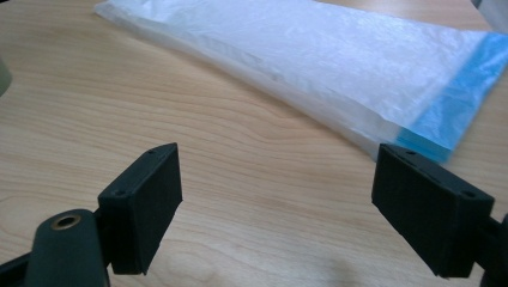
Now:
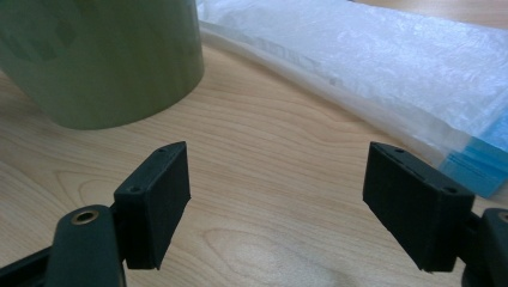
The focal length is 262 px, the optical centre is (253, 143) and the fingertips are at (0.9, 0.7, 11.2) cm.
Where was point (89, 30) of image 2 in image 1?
out of view
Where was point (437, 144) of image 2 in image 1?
[372, 135]
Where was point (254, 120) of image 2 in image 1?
[197, 120]
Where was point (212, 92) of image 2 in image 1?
[155, 93]
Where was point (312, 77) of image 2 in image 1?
[255, 74]
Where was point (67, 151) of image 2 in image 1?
out of view
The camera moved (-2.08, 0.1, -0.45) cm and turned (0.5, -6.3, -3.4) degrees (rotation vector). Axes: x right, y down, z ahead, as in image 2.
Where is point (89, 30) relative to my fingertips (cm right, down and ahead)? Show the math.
In image 1: out of view, so can't triangulate
Estimated depth ≈ 16.5 cm
Right of the camera ≈ -10.5 cm
Down from the camera ≈ -7.2 cm
Offset = (right, down, depth) - fingertips = (-10.5, -7.2, 16.5) - (0.9, 0.7, 11.2) = (-11.4, -7.9, 5.3) cm
If I closed now, would that point be between the fingertips? no
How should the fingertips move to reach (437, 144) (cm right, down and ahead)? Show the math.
In image 1: (372, 135)
Lens distortion: small, but the point shifts too little to triangulate reliably
Estimated depth ≈ 16.2 cm
Right of the camera ≈ 11.6 cm
Down from the camera ≈ 0.1 cm
Offset = (right, down, depth) - fingertips = (11.6, 0.1, 16.2) - (0.9, 0.7, 11.2) = (10.7, -0.6, 5.0) cm
If I closed now, would that point be between the fingertips? no
